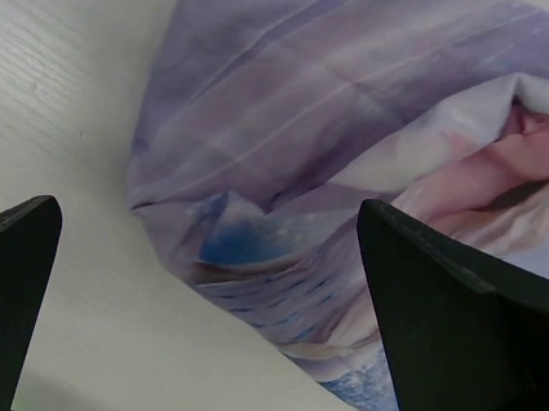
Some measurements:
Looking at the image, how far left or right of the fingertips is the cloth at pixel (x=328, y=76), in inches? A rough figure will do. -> right by 2
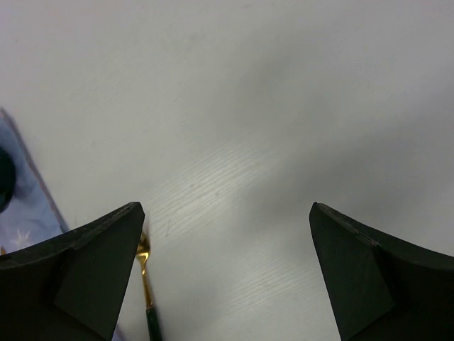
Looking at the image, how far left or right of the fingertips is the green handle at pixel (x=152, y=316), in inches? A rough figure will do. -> left by 3
